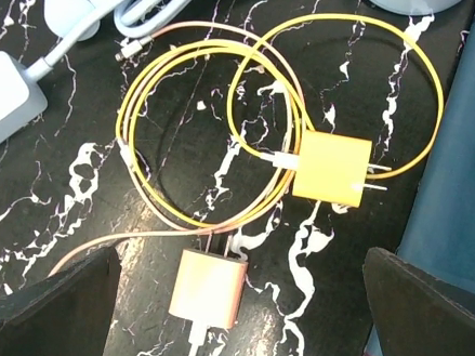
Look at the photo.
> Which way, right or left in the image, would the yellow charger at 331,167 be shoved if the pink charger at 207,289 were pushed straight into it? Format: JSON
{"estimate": "right"}
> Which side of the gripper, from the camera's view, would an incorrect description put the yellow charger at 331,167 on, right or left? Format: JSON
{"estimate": "left"}
